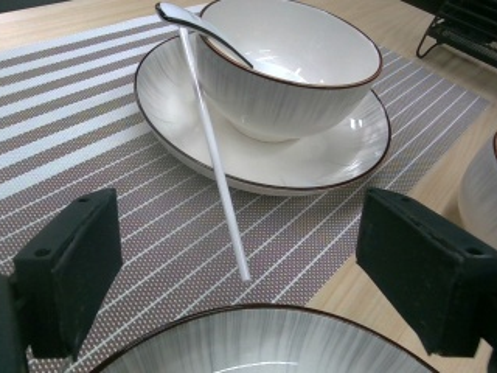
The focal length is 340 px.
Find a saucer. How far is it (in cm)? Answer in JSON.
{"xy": [303, 167], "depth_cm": 22.9}
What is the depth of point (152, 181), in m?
0.213
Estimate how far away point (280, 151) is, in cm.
23.6
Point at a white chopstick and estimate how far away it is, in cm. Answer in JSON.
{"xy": [221, 182], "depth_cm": 17.1}
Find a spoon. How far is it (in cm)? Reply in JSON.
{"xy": [188, 19], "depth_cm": 17.4}
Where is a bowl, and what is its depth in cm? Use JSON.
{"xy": [289, 36], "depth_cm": 25.2}
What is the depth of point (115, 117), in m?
0.247
